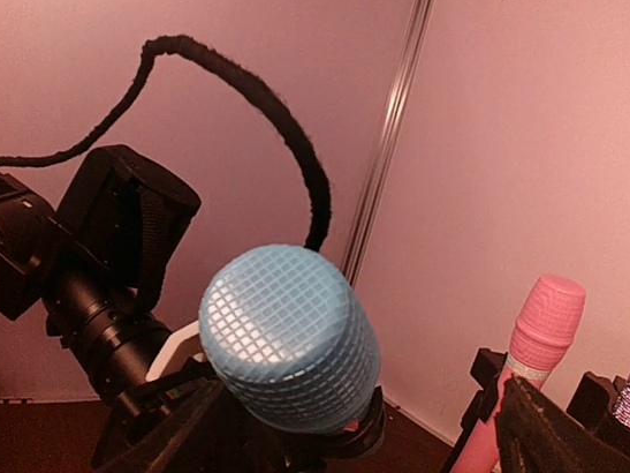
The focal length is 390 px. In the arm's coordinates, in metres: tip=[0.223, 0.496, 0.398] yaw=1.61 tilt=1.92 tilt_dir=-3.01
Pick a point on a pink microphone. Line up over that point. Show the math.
Pink microphone: pixel (547, 322)
Going straight down, the gripper lands at: (366, 403)
Error right in the picture: about 0.122 m
Error up in the picture: about 0.129 m
Picture right, in the arm's axes = (cos(yaw), sin(yaw)) = (cos(1.61), sin(1.61)) = (-0.039, 0.999)
Picture up, in the arm's axes = (-sin(yaw), cos(yaw)) = (-0.999, -0.039)
Move = error right * picture right + error up * picture up = 0.122 * (-0.039, 0.999) + 0.129 * (-0.999, -0.039) = (-0.134, 0.117) m
Goal = tip + move = (0.223, 0.496) + (-0.134, 0.117) = (0.089, 0.613) m
Distance to move = sqrt((-0.134)^2 + 0.117^2) = 0.178 m
Lined up before the move (within 0.02 m)? 0.178 >= 0.02, so no
